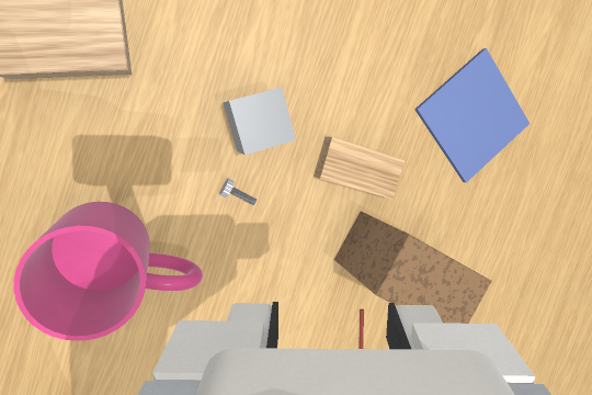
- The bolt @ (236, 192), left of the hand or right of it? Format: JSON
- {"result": "left"}
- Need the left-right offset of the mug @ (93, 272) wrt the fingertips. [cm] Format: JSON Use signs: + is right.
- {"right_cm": -16.4}
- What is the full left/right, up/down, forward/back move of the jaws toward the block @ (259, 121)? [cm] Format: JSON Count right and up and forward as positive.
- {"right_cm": -4.0, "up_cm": 4.0, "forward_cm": 19.7}
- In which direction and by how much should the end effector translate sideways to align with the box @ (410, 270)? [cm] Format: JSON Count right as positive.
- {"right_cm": 6.5}
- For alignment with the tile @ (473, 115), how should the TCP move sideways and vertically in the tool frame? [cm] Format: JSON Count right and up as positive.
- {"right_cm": 14.1, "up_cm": 3.4}
